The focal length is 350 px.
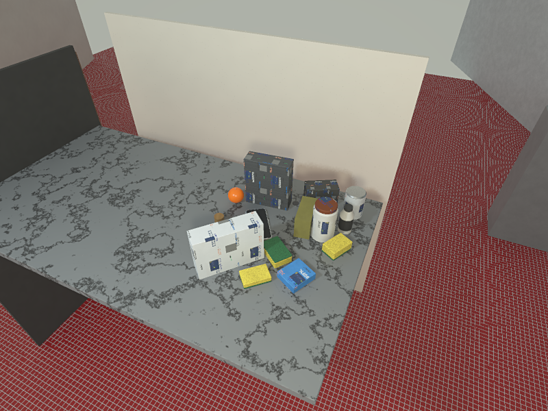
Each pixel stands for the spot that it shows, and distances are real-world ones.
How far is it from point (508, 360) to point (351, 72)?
5.568 feet

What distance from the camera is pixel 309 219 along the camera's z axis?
119.1 centimetres

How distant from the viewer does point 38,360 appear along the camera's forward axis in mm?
1838

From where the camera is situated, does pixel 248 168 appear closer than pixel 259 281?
No

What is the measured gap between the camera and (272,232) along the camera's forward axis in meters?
1.262

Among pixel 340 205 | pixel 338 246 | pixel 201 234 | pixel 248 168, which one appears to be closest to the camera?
pixel 201 234

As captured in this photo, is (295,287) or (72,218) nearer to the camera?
(295,287)

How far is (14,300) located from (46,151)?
73.3 centimetres

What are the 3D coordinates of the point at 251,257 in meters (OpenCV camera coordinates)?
(-0.072, 0.168, 1.142)

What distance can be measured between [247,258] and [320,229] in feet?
0.862

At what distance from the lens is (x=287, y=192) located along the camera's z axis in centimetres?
129.3

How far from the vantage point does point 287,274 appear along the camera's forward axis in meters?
1.086

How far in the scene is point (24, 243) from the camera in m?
1.214

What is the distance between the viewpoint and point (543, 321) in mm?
2027

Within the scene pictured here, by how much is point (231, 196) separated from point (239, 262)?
312mm

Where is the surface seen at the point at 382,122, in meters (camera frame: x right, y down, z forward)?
(0.451, -0.346, 1.461)

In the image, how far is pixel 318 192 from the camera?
4.358 ft

